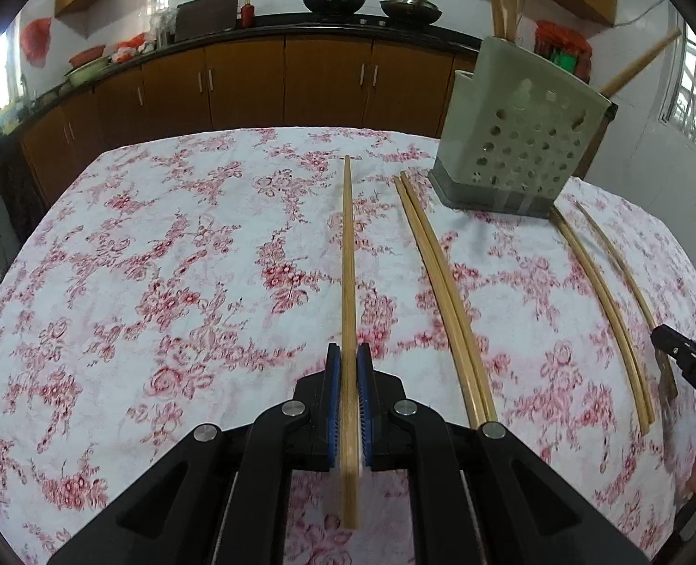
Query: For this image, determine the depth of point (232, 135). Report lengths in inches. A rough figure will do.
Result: 11 in
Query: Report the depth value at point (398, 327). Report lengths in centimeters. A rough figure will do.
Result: 15 cm
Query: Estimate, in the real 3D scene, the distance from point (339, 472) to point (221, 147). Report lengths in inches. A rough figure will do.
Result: 12 in
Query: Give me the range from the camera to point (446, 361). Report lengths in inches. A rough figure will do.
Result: 5 in
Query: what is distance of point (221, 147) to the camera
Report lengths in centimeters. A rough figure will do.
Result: 26 cm
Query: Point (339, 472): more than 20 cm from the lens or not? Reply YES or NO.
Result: NO
